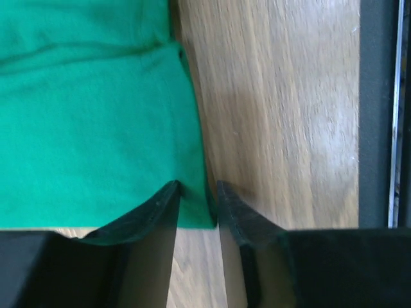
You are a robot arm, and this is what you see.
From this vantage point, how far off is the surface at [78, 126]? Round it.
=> 16cm.
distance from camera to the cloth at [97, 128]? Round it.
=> 15cm.
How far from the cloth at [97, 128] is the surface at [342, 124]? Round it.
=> 14cm.
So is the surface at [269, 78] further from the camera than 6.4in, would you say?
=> No.
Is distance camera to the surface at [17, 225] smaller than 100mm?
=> No.
